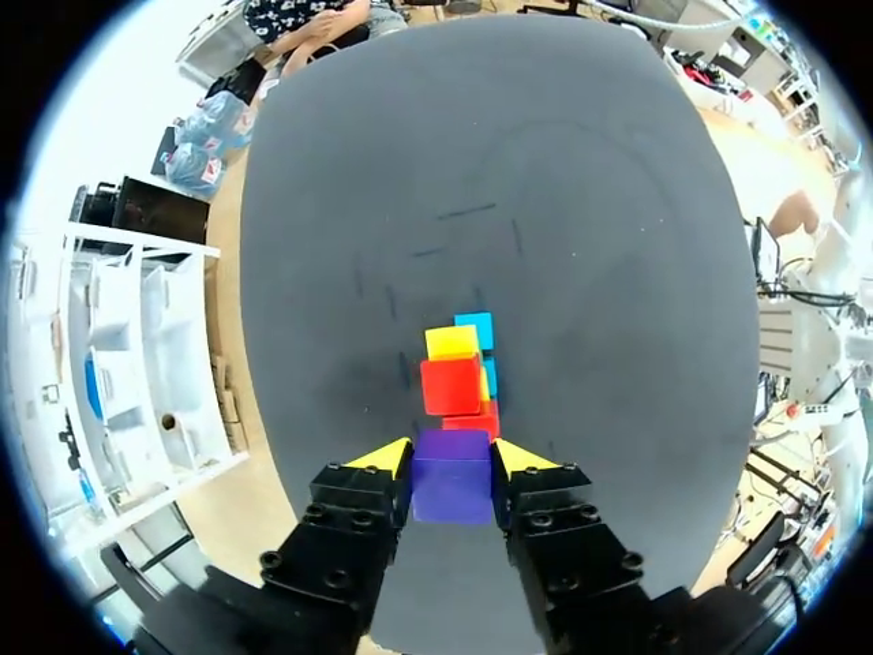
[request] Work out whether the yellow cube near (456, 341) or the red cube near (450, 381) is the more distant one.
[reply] The yellow cube.
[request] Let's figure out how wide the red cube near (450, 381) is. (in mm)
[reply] 30 millimetres.
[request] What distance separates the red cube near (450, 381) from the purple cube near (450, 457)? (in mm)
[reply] 59 millimetres.
